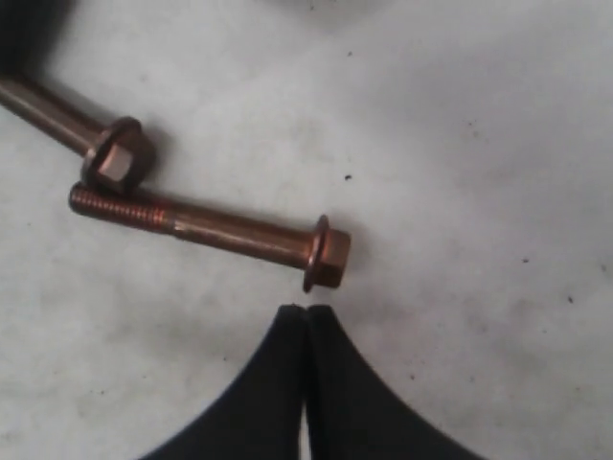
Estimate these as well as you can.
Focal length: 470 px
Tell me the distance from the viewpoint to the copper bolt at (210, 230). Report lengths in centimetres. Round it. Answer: approx. 12 centimetres
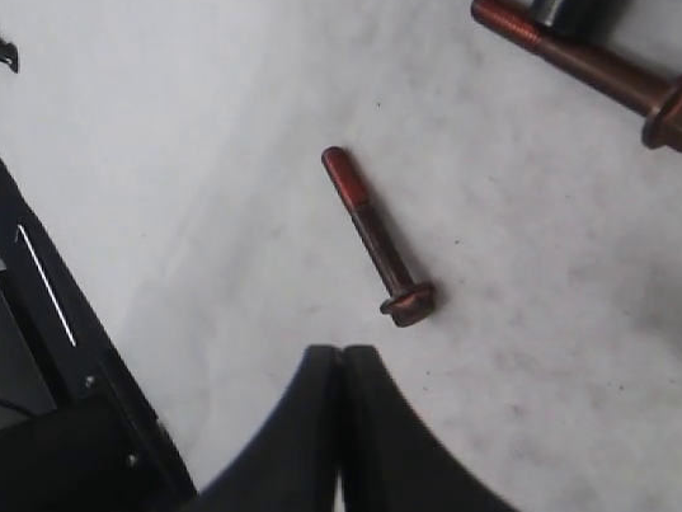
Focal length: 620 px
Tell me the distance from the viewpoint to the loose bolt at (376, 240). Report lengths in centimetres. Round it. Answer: approx. 23 centimetres
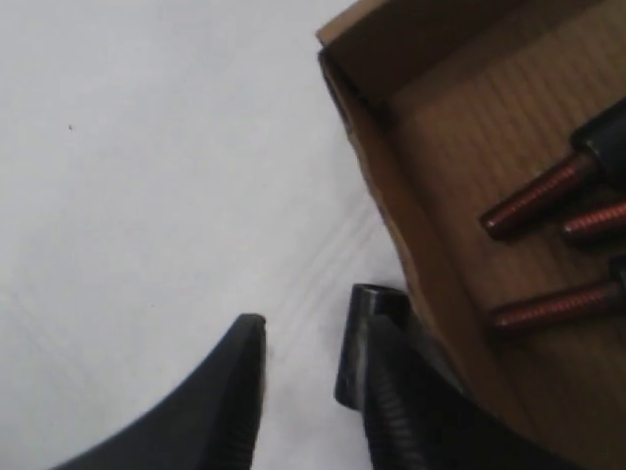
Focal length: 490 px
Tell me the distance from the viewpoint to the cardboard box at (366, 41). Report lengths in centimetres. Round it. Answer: approx. 13 centimetres
